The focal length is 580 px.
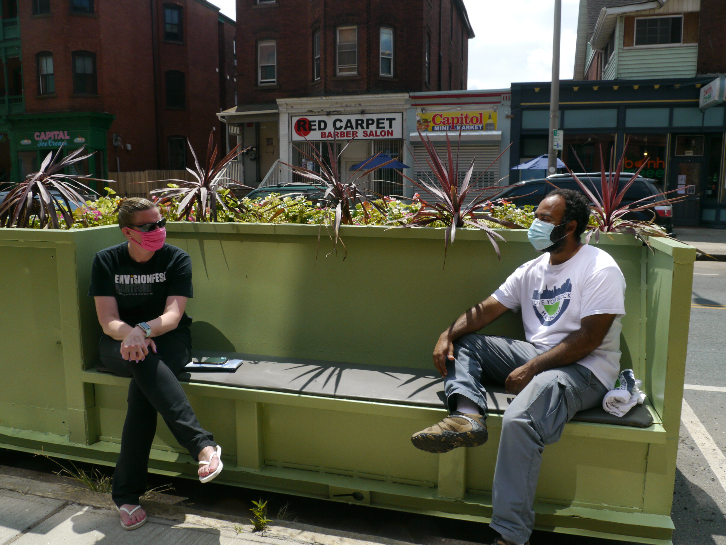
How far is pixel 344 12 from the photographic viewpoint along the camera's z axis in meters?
22.8

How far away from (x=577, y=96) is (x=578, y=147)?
5.68 feet

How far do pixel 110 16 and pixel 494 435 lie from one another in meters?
29.8

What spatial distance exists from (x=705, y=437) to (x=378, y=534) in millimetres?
2571

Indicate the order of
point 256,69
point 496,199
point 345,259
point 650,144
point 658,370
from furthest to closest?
1. point 256,69
2. point 650,144
3. point 496,199
4. point 345,259
5. point 658,370

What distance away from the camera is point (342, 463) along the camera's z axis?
3.10 metres

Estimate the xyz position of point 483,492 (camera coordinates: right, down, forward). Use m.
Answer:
(0.60, 1.10, 2.89)

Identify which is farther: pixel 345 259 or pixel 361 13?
pixel 361 13

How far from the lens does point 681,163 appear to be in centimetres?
1908

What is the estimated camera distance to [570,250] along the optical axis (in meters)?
3.02

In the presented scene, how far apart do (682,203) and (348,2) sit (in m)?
14.4

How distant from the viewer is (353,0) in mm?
22594

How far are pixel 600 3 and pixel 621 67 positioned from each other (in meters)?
7.34

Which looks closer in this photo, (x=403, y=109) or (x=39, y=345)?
(x=39, y=345)

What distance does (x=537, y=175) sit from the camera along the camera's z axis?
19.0m

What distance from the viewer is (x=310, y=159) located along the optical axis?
4238mm

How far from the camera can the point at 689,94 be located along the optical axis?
18422 millimetres

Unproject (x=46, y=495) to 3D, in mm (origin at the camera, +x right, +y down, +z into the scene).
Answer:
(-1759, 1236, 3207)

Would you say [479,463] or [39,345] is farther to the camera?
[39,345]

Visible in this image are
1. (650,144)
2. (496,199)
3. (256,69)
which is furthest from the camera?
(256,69)

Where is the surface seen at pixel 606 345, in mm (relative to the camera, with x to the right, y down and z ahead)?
(1185, 353, 2809)

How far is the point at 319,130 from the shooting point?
2330 cm

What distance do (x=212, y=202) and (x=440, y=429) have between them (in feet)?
7.24
